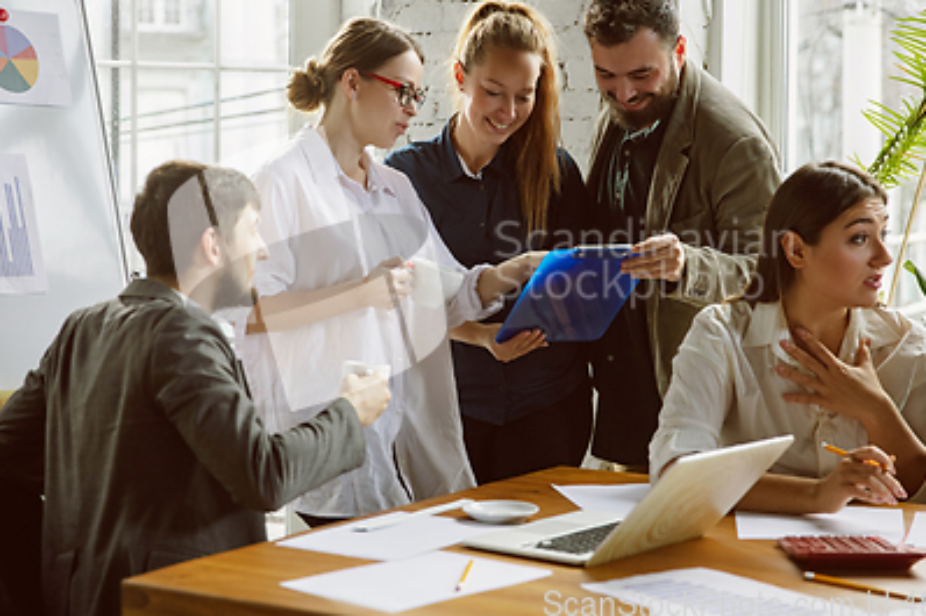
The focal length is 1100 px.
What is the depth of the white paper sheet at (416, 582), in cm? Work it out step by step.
Edges: (281, 585), (550, 572)
Physical size ≈ 32.1 cm
Apparent size = √((550 − 281)² + (585 − 572)²) = 269 px
Distance = focal length × physical size / apparent size = 1100 × 32.1 / 269 = 131.3 cm
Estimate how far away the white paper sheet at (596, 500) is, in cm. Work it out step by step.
Edges: (553, 487), (650, 486)
Physical size ≈ 16.0 cm
Apparent size = √((650 − 553)² + (487 − 486)²) = 97 px
Distance = focal length × physical size / apparent size = 1100 × 16.0 / 97 = 181.4 cm
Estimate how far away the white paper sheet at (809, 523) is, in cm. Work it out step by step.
Edges: (734, 520), (904, 526)
Physical size ≈ 25.0 cm
Apparent size = √((904 − 734)² + (526 − 520)²) = 170 px
Distance = focal length × physical size / apparent size = 1100 × 25.0 / 170 = 161.8 cm
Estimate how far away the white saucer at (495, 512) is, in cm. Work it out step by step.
Edges: (461, 509), (539, 509)
Physical size ≈ 11.6 cm
Apparent size = 539 − 461 = 78 px
Distance = focal length × physical size / apparent size = 1100 × 11.6 / 78 = 163.6 cm
